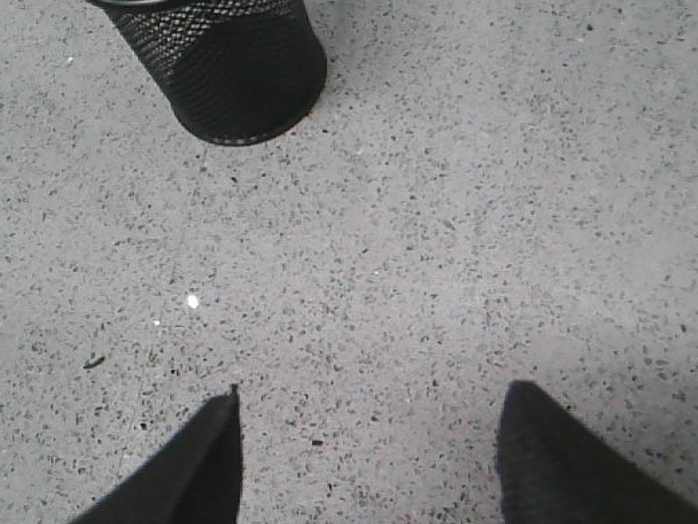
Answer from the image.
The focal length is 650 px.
[INFO] distance pixel (331, 38) to the bucket located at (205, 47): 9 centimeters
[INFO] pixel (643, 23) range from camera: 30 centimeters
[INFO] the bucket located at (205, 47) distance from viewpoint: 26 centimeters
[INFO] pixel (519, 271) distance from lens: 26 centimeters
[INFO] pixel (117, 366) depth value: 28 centimeters
[INFO] pixel (549, 298) distance from viewpoint: 26 centimeters
